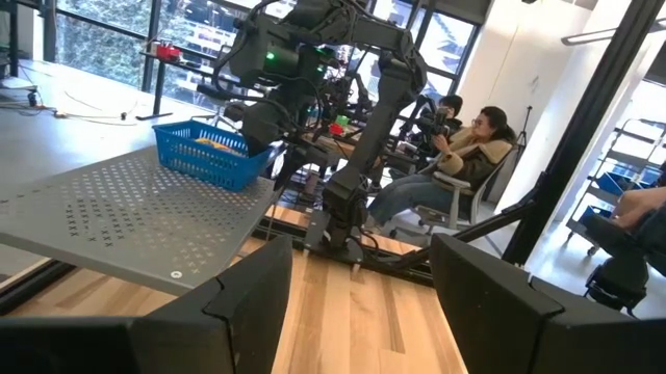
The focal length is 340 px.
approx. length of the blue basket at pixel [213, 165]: 0.16 m
